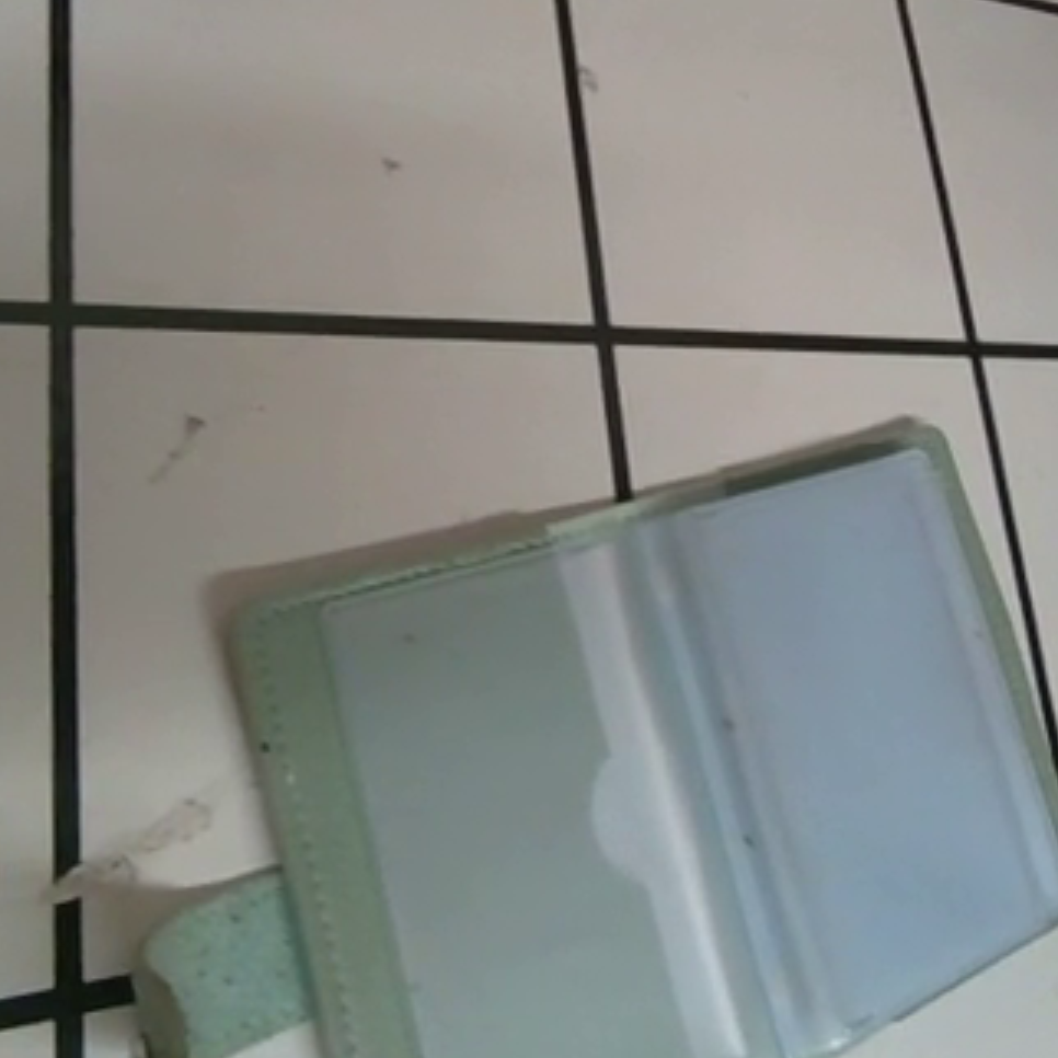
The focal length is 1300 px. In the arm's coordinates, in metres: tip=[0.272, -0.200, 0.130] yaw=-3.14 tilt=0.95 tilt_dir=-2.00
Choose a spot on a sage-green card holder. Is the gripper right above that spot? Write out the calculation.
Sage-green card holder: pixel (658, 777)
Spot straight below the gripper: (191, 828)
Gap right in the picture ≈ 0.079 m
Gap up in the picture ≈ 0.009 m
Picture right, in the arm's axes = (cos(yaw), sin(yaw)) = (cos(-3.14), sin(-3.14)) = (-1.000, -0.002)
Picture up, in the arm's axes = (-sin(yaw), cos(yaw)) = (0.002, -1.000)
Move = gap right × picture right + gap up × picture up = 0.079 × (-1.000, -0.002) + 0.009 × (0.002, -1.000) = (-0.079, -0.009) m
New position = tip + move = (0.272, -0.200) + (-0.079, -0.009) = (0.193, -0.209) m
Distance to move = √((-0.079)² + (-0.009)²) = 0.080 m
Lined up (within 0.02 m)? 0.080 ≥ 0.02, so no
